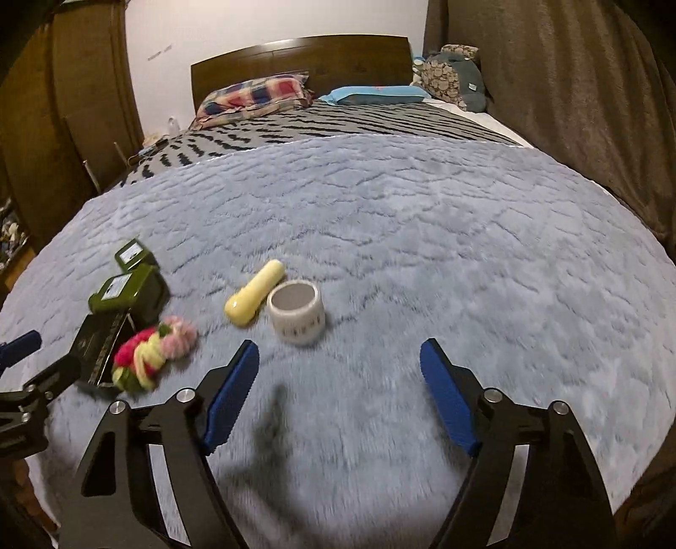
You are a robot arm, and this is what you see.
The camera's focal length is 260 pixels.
The camera is separated from the spot at (274, 409) by 124 mm.
Looking through the camera, the spot at (172, 91) is about 1200 mm away.
The camera sees the spot at (272, 232) at a depth of 253 mm.
Given the spot at (483, 118) and the spot at (530, 223), the farther one from the lens is the spot at (483, 118).
From the lens, the spot at (359, 221) is about 250 mm away.
